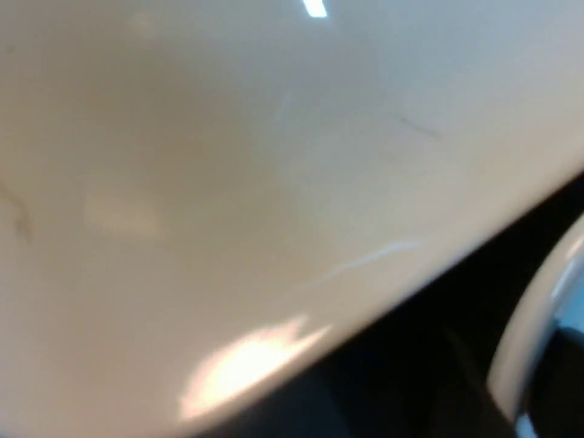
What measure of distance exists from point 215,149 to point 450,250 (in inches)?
1.95

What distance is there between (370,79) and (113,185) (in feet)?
0.167

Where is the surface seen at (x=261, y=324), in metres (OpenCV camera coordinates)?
(-0.006, 0.020, 0.106)

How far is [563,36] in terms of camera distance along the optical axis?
10.8cm

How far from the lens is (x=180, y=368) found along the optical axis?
0.343 ft

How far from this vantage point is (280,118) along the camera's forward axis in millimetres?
102

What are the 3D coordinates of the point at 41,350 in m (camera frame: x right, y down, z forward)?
(-0.045, 0.024, 0.099)

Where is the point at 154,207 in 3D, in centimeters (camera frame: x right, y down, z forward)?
(-2.5, -0.2, 10.1)

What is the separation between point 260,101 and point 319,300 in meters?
0.039

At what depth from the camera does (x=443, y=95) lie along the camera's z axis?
0.105 meters

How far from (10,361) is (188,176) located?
4.5 cm

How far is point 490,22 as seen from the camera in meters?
0.106

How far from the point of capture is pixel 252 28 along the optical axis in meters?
0.096

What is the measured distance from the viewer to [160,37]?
9.5 centimetres

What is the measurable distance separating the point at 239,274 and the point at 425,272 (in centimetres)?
3.6

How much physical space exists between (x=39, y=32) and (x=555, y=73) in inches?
3.71

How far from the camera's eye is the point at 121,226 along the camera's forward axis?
100mm

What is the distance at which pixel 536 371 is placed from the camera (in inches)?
3.89
